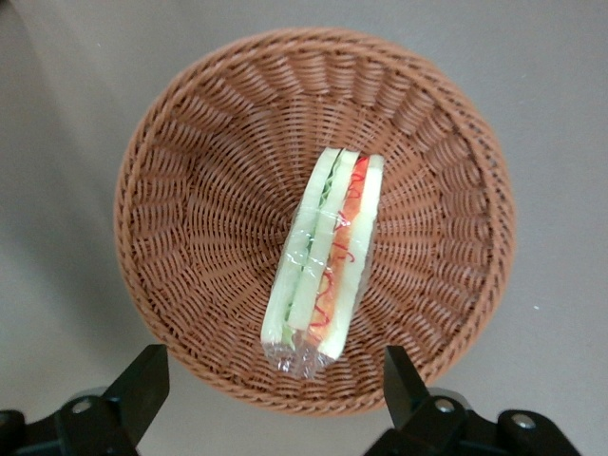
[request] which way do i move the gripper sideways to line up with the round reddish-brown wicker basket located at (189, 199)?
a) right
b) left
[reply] b)
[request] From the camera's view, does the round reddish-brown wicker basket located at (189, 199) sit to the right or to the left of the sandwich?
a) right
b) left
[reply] b)
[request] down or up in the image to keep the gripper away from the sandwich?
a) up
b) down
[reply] b)
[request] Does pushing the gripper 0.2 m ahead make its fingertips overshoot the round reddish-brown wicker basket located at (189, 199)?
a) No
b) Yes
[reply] b)
